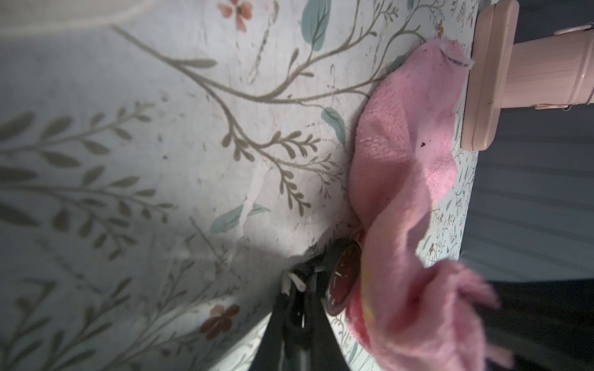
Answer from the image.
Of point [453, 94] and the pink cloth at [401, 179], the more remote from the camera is point [453, 94].
